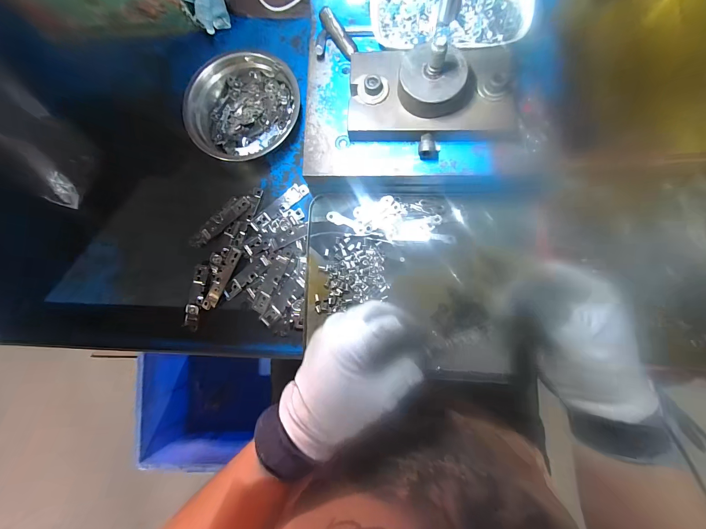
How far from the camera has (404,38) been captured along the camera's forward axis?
0.286 m

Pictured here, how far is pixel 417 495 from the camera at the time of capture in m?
0.216

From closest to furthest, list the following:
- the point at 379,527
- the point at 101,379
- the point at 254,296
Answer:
the point at 379,527
the point at 254,296
the point at 101,379

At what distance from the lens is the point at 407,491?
220 mm

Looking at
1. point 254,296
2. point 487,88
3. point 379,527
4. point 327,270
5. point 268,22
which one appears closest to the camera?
point 379,527

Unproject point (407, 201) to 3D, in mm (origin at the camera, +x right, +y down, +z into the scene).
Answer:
(61, -70, 334)

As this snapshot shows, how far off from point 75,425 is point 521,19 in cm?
289.4

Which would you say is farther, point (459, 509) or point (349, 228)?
point (349, 228)

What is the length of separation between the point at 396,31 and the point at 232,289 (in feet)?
1.133

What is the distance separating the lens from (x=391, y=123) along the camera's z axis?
0.929 feet

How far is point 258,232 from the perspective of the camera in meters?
0.405

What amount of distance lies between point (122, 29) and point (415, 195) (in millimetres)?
492

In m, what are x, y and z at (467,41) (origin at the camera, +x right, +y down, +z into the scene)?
(0.107, -0.209, 0.282)

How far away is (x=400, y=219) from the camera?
0.333 metres

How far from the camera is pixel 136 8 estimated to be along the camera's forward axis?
16.22 inches

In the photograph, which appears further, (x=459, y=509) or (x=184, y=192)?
(x=184, y=192)

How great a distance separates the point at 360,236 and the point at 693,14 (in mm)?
483

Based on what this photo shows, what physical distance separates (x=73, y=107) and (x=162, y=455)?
0.798 metres

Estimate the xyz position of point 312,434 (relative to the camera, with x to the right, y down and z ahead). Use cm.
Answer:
(-3.1, 13.1, 23.3)

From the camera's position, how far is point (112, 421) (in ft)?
7.036

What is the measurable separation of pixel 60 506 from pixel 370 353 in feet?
8.981

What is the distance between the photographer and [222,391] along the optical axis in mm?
868
